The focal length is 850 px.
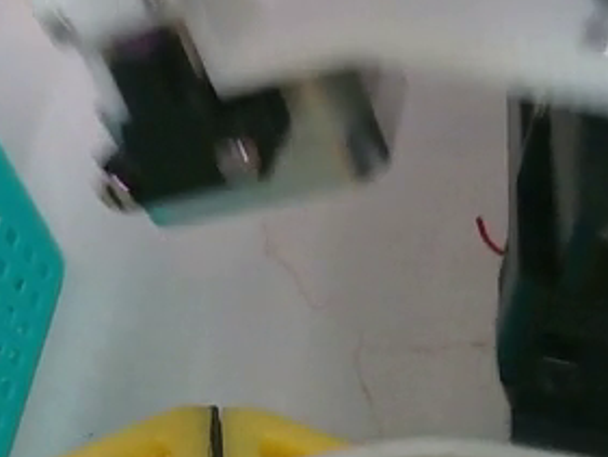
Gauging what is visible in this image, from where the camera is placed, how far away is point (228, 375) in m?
0.270

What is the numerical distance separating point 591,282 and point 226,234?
0.212m

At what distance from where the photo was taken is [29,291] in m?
0.283

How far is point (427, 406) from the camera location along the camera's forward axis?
9.59 inches

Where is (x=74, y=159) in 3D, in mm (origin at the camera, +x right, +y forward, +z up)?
(-94, 340, 28)

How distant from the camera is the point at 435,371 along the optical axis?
0.811 feet

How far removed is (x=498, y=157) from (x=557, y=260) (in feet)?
0.577

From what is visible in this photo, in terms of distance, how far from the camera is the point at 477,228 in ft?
0.856

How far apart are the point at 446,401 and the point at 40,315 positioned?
0.459ft

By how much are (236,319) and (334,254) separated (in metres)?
0.038

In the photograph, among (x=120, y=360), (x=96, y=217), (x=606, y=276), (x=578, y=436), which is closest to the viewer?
(x=606, y=276)

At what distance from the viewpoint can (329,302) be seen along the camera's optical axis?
0.269 m

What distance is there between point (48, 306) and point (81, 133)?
83 mm

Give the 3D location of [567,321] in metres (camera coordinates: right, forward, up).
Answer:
(0.028, 0.096, -0.010)

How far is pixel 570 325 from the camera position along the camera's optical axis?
0.097 meters

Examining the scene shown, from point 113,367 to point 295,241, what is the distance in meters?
0.074

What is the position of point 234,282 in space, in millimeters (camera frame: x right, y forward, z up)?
(-23, 285, -18)

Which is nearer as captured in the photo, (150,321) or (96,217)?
(150,321)

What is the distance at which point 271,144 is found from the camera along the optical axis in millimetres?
115

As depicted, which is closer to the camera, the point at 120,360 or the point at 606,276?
the point at 606,276

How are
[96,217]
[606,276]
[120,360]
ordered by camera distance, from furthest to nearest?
1. [96,217]
2. [120,360]
3. [606,276]

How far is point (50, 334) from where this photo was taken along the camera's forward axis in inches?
11.92
